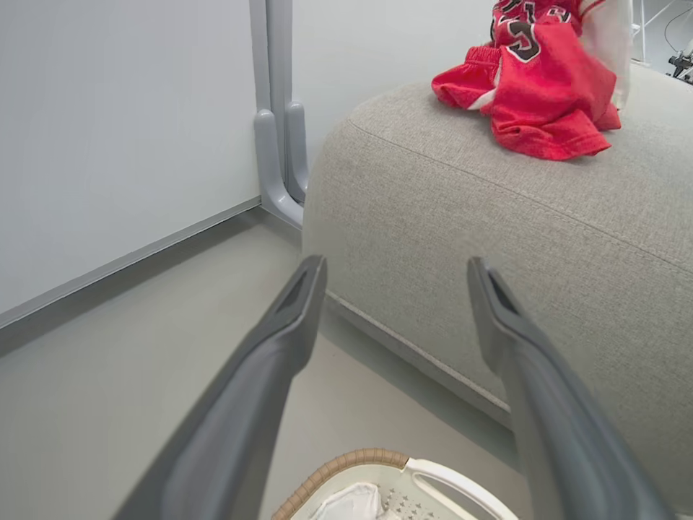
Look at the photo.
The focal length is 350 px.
1. the depth at the clothing at (545, 101)?
30.3cm
2. Report the depth value at pixel (42, 318).
46.4cm
3. i need the depth for pixel (611, 201)
26.5cm
4. Which is at less depth: pixel (541, 61) or pixel (339, 419)?
pixel (541, 61)
5. What's the distance to pixel (361, 175) from the camera position?
36.1cm
6. Give me the depth of pixel (582, 447).
5.5cm
7. Tell me if pixel (688, 107) is nearer to the camera than 34cm.
no
8. I need the actual distance from pixel (688, 107) to the clothing at (545, 101), not the on-screen one.
36.1cm
